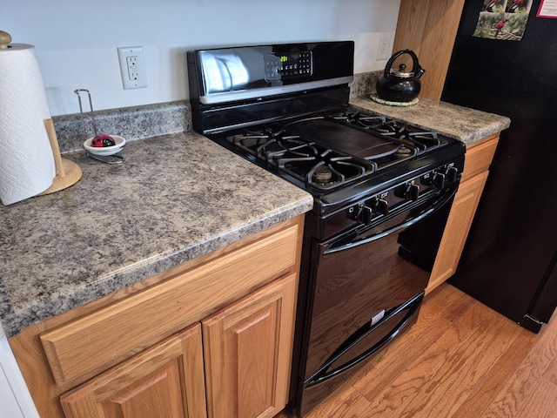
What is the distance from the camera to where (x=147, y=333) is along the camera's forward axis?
773mm

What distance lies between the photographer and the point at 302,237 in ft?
3.30

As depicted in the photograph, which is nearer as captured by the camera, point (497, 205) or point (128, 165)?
point (128, 165)

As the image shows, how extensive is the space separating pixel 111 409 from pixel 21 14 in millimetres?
920

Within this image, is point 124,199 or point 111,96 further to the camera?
point 111,96

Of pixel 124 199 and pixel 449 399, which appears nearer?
pixel 124 199

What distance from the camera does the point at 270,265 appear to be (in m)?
0.95

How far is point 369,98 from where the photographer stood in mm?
1795

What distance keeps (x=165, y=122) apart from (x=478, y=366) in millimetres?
1552

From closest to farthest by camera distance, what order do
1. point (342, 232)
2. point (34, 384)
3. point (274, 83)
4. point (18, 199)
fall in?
point (34, 384), point (18, 199), point (342, 232), point (274, 83)

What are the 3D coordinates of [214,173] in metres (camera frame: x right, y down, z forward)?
(-0.17, -0.09, 1.03)

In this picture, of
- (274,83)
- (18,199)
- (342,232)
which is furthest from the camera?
(274,83)

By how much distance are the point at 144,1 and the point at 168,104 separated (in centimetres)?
29

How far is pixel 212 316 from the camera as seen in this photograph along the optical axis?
2.91 ft

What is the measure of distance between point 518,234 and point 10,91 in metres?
1.84

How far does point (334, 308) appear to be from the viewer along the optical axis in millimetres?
1178

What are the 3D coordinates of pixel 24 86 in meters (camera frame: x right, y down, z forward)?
(-0.50, -0.24, 0.77)

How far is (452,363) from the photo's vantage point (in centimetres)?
163

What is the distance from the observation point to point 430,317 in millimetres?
1855

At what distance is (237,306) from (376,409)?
858 mm

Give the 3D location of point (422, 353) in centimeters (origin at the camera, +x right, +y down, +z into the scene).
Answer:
(61, 61, 167)

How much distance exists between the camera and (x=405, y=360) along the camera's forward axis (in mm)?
1631

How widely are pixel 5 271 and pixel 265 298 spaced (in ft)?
1.81
